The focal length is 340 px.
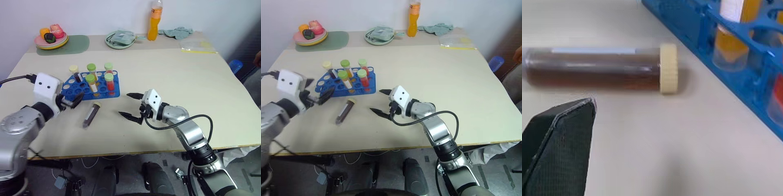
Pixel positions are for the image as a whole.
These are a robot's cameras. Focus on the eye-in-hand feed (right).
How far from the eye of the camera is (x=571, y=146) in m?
0.084

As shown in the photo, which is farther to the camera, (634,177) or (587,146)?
(634,177)

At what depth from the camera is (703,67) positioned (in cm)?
26.7

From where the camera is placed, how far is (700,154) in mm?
198

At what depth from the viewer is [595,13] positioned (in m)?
0.327

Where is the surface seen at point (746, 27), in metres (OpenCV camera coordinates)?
(0.064, -0.048, 0.232)

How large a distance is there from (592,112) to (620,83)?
12.7 cm

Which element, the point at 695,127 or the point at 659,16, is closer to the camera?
the point at 695,127

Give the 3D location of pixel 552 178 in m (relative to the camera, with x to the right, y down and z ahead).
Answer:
(-0.021, 0.017, 0.072)

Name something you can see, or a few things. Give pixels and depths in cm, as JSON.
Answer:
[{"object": "tube", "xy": [589, 66], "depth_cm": 22.0}]

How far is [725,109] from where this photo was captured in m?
0.229

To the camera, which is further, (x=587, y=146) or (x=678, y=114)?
(x=678, y=114)

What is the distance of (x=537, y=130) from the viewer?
0.245 feet

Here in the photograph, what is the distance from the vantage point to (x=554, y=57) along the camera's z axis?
22.1 centimetres

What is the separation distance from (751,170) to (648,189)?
6.0 centimetres

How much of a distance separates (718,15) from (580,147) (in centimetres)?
18.0

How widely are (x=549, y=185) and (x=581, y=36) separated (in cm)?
23.9

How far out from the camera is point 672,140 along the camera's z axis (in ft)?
0.678
